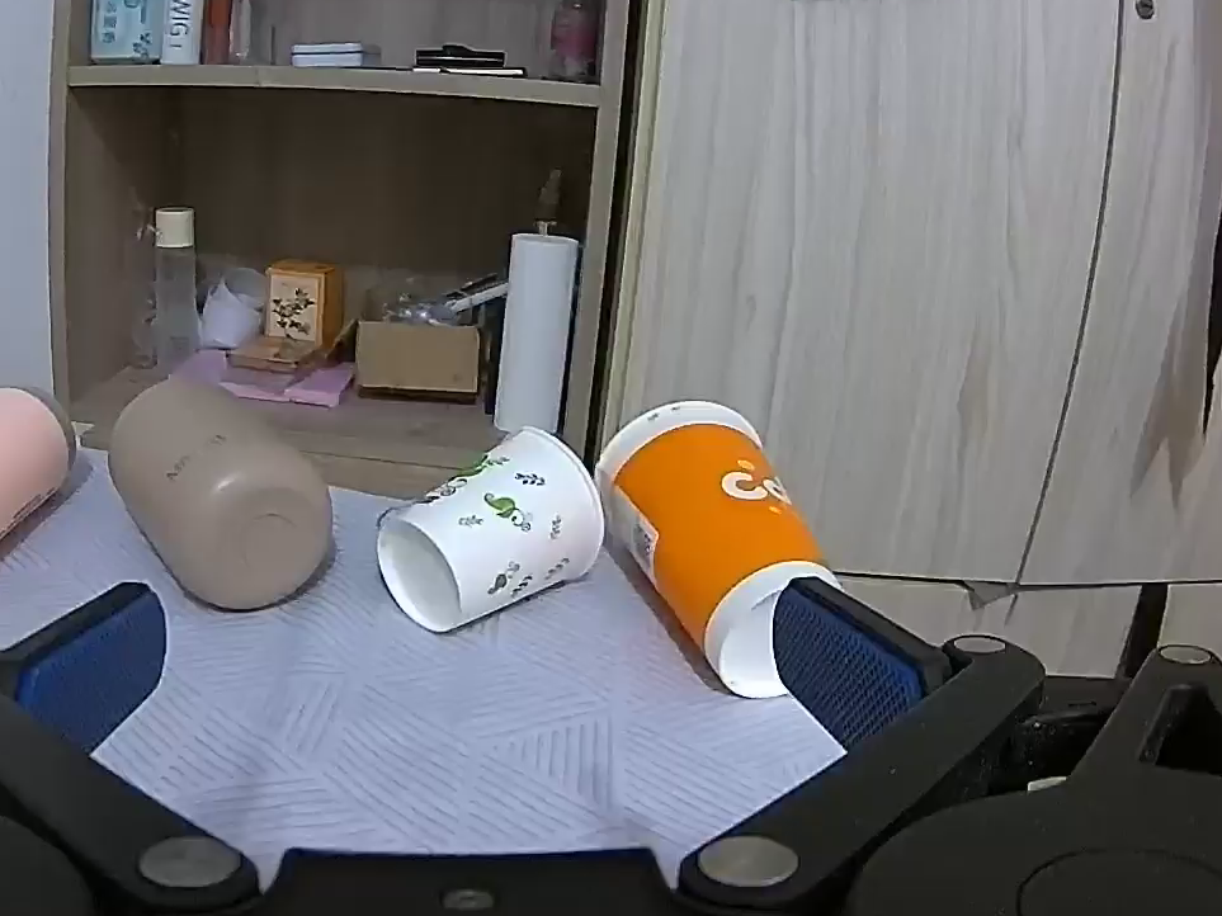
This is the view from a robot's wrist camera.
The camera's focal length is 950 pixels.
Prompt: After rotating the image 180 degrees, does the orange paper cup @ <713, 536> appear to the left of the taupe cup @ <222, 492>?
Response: yes

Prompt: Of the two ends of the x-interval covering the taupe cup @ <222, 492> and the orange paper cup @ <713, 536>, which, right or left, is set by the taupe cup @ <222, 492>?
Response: left

